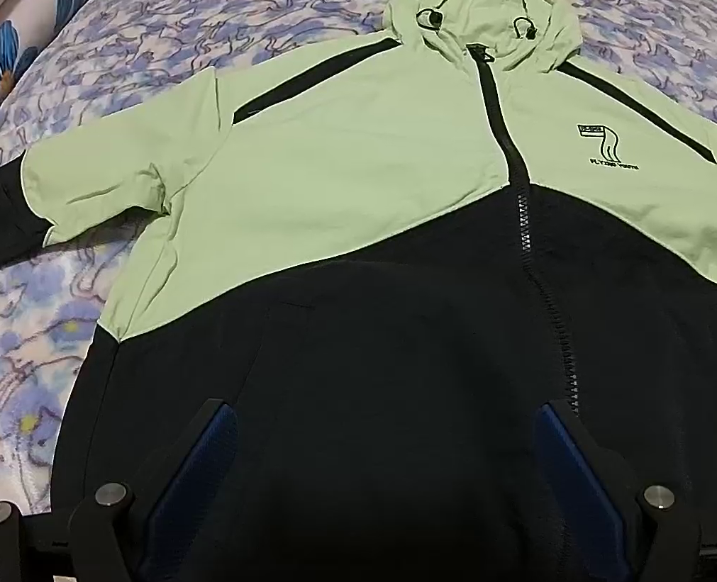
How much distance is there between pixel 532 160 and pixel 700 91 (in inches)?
14.53

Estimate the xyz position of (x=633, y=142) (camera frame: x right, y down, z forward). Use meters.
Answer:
(0.259, -0.142, 0.338)

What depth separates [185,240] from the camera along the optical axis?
303 mm

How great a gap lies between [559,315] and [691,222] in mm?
159

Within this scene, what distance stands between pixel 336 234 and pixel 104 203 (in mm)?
195

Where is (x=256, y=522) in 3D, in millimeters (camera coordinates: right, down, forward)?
(-48, 107, 179)

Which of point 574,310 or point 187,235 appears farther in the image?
point 187,235

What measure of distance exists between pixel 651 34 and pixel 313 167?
1.920 feet

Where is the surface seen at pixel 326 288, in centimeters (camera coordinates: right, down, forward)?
(-1.8, -0.1, 25.2)

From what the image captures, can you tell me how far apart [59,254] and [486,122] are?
0.396 m

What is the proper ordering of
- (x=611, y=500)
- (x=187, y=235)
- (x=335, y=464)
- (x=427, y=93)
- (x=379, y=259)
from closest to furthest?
(x=611, y=500), (x=335, y=464), (x=379, y=259), (x=187, y=235), (x=427, y=93)

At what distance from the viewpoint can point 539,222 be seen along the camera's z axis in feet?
0.912

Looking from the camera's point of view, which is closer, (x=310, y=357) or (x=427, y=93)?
(x=310, y=357)

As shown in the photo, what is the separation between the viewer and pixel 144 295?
274 mm

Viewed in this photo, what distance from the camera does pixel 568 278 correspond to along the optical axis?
0.250m

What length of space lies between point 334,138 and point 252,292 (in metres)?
0.152

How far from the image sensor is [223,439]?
0.103m

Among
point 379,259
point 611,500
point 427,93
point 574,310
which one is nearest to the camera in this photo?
point 611,500

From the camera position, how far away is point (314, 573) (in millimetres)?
161

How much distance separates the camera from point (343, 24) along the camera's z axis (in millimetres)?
485

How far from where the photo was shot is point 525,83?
0.388 metres

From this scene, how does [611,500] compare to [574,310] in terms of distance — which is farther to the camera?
[574,310]

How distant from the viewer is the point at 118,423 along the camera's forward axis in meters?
0.218
